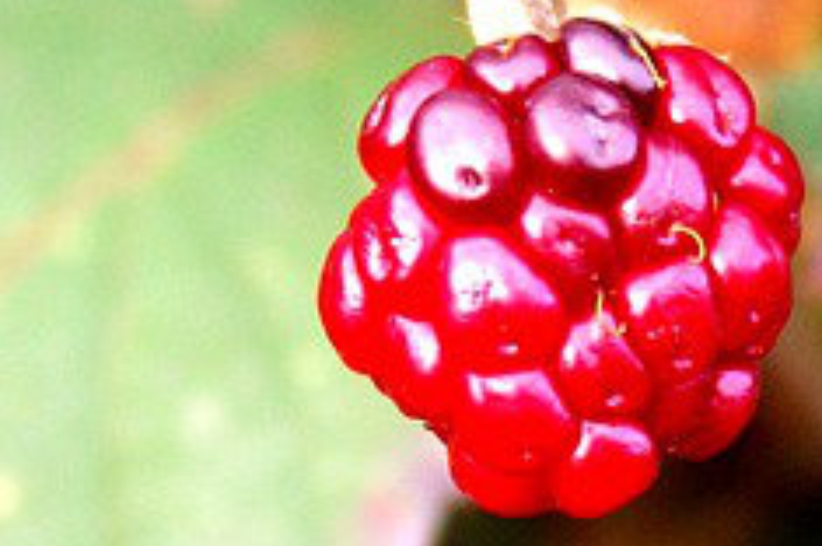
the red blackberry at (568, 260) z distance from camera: 10 cm
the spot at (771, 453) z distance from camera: 17 cm
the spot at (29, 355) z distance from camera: 14 cm
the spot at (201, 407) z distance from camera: 14 cm
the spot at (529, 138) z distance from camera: 10 cm
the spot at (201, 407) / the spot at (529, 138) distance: 5 cm
